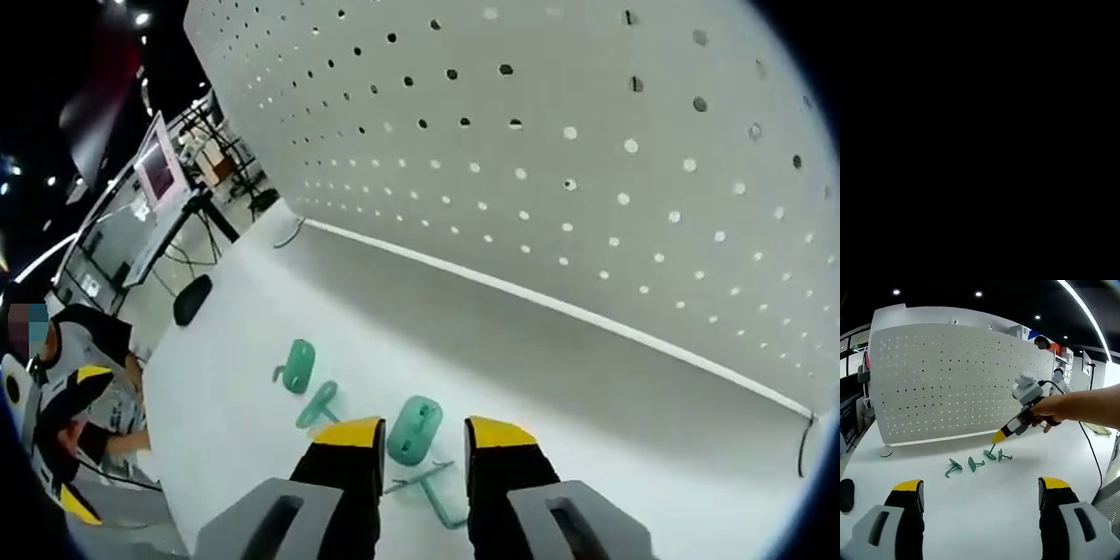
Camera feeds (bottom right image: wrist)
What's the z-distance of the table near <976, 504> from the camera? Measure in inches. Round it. 8 in
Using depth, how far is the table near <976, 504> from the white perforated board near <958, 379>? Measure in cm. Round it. 33 cm
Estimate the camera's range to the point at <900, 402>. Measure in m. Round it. 0.30 m
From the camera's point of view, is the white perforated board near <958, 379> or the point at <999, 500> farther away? The white perforated board near <958, 379>
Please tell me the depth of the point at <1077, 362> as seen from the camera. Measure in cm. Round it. 355 cm
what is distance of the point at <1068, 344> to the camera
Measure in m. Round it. 3.22 m
